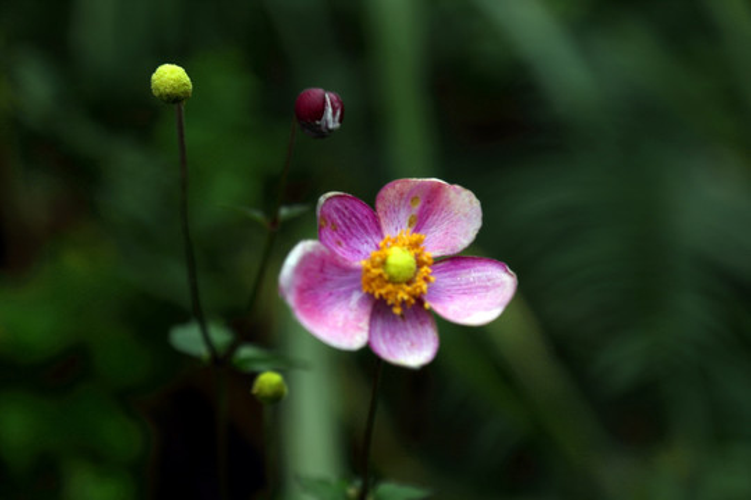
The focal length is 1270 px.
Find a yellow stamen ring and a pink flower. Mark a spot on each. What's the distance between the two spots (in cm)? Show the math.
Yellow stamen ring: at (398, 271), depth ≈ 28.6 cm
Pink flower: at (394, 271), depth ≈ 28.6 cm
Gap in the image plane ≈ 0.1 cm
Depth gap = 28.6 − 28.6 = 0.0 cm
Distance = √(gap in the image plane² + depth gap²) = √(0.1² + 0.0²) = 0.1 cm
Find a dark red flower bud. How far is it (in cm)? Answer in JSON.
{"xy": [319, 111], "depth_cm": 26.9}
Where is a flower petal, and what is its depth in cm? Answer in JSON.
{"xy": [327, 295], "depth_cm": 28.1}
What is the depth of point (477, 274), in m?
0.29
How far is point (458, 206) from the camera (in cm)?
28.6
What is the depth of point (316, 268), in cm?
27.8
